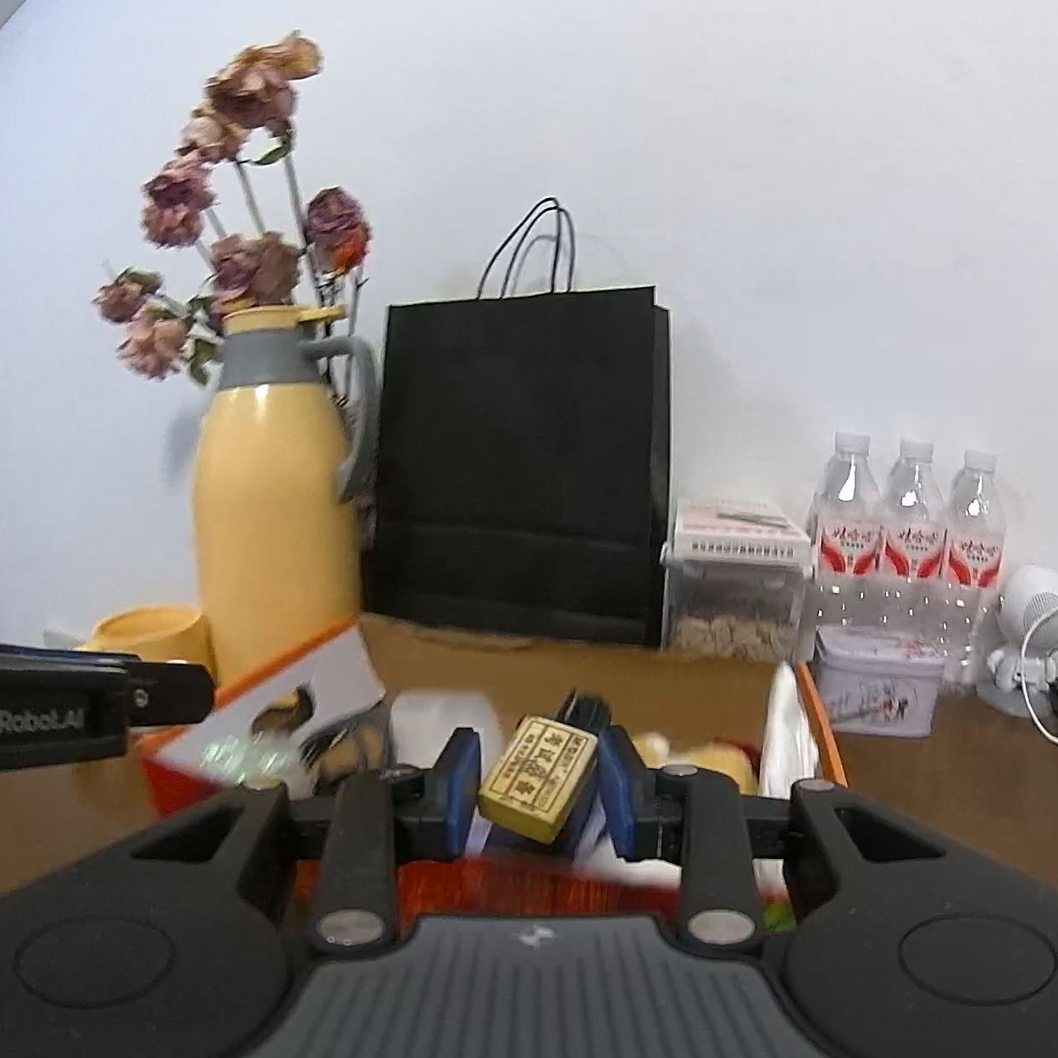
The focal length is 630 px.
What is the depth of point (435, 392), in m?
0.529
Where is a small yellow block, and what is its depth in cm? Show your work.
Position in the image: (530, 790)
Edges: (501, 756), (577, 796)
Size in pixels = √((577 − 501)² + (796 − 756)²) = 86 px
True size ≈ 2.0 cm
Distance = focal length × true size / size in pixels = 630 × 2.0 / 86 = 14.7 cm
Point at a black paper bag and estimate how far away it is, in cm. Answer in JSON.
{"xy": [526, 412], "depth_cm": 50.2}
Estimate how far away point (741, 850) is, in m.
0.072
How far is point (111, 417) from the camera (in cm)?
82.8
